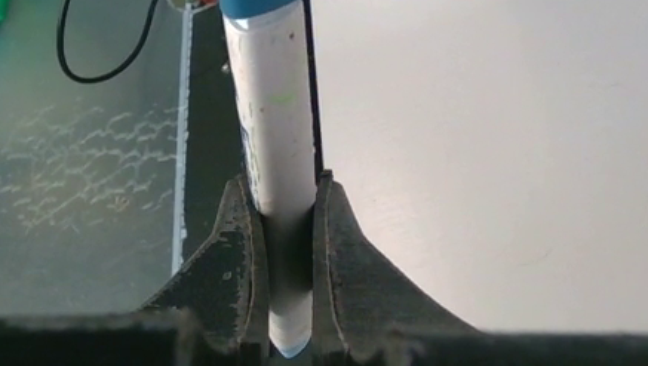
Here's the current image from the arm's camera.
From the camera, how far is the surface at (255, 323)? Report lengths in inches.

Approx. 3 inches.

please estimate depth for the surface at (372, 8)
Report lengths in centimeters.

Approx. 49 centimeters.

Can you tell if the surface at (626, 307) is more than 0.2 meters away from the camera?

Yes.

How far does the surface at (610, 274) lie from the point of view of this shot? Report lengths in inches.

Approx. 14 inches.

